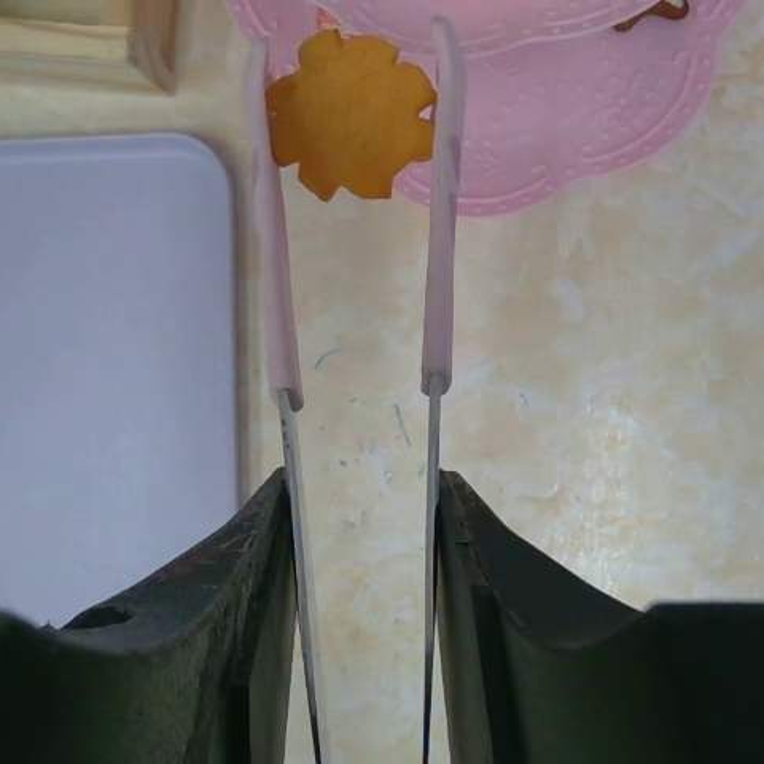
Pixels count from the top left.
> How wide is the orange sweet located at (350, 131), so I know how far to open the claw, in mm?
In reality, the orange sweet located at (350, 131) is 32 mm wide.
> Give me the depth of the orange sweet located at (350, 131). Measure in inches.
The distance from the camera to the orange sweet located at (350, 131) is 6.0 in.
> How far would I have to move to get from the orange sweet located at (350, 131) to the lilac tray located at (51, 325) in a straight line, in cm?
Measured point to point, the orange sweet located at (350, 131) and the lilac tray located at (51, 325) are 30.3 cm apart.
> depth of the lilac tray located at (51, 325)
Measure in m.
The lilac tray located at (51, 325) sits 0.392 m from the camera.
